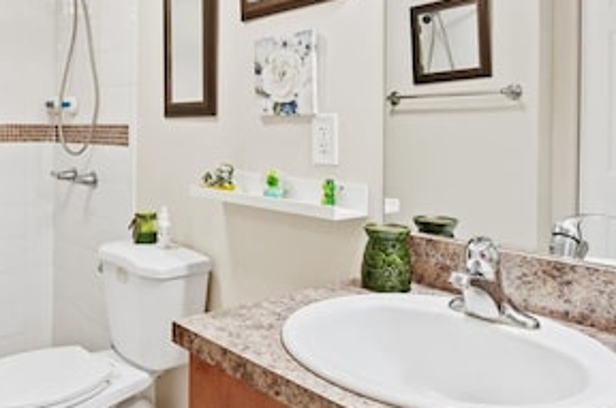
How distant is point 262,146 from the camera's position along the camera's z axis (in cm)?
171

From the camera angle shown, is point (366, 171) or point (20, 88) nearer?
point (366, 171)

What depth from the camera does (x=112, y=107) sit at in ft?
7.45

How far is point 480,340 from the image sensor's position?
1.13 metres

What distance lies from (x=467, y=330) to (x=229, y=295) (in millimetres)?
880

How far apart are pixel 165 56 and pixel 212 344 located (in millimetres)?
1300

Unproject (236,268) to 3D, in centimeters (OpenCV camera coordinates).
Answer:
(-23, 19, 181)

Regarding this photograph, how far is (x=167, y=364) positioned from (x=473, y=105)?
3.94ft

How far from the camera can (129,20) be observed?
2.12m

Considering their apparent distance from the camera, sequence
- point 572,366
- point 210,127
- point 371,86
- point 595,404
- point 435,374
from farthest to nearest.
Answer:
point 210,127 → point 371,86 → point 435,374 → point 572,366 → point 595,404

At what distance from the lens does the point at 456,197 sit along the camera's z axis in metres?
1.37

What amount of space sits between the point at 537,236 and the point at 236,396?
2.22 feet

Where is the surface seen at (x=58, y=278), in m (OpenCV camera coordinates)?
(-1.21, 0.36, 2.67)

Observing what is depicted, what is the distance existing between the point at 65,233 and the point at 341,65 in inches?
68.0

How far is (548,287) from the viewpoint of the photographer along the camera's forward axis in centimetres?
122

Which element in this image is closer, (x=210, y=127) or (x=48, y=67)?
(x=210, y=127)

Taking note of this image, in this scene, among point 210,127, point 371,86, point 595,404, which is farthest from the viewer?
point 210,127

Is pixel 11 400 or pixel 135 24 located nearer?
pixel 11 400

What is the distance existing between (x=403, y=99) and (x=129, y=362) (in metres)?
1.19

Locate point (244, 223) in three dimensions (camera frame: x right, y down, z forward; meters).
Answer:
(-0.20, 0.06, 1.78)

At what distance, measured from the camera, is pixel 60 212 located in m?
2.64

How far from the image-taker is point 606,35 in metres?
1.13

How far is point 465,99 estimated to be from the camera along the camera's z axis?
4.39 ft
